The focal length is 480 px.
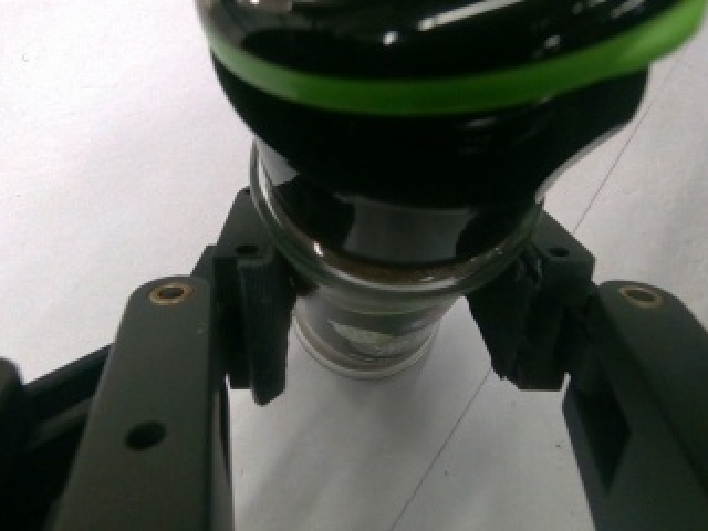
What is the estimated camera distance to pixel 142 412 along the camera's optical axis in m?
0.040

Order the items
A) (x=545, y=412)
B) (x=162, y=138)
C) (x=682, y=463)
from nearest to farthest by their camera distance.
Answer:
(x=682, y=463), (x=545, y=412), (x=162, y=138)

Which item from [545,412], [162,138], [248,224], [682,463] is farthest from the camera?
[162,138]

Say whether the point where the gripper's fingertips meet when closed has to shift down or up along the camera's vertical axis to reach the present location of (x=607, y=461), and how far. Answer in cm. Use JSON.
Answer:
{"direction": "down", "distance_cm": 2.6}

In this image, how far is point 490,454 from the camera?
5.02 inches

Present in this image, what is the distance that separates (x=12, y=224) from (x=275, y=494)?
0.377ft

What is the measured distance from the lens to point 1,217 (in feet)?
0.485

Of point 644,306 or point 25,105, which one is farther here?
point 25,105

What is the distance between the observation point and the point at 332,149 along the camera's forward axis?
0.131 feet

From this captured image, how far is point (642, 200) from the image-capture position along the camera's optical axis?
6.28 inches

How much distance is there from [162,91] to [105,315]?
0.082m

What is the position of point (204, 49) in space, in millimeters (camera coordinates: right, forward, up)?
(-56, 177, 80)

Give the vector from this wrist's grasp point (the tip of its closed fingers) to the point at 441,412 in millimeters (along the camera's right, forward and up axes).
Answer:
(21, 23, -45)

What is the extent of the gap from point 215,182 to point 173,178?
0.014 metres

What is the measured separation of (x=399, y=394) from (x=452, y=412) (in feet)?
0.050

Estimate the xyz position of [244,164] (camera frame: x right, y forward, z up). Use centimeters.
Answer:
(-3.6, 15.9, 3.3)

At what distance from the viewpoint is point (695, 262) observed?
15.2cm

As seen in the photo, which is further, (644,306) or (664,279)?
(664,279)

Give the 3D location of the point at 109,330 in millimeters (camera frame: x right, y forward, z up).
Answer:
(-70, 136, -19)

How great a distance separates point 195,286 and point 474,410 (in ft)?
0.317

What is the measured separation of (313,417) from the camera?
0.129 m

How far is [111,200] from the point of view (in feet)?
0.499

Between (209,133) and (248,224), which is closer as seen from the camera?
(248,224)

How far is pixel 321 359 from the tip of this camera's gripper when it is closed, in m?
0.040

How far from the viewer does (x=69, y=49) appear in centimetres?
17.4

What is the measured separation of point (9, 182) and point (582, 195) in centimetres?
18.7

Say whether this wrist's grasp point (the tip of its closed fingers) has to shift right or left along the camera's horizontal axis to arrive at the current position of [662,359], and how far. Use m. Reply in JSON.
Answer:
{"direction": "right", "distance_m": 0.026}
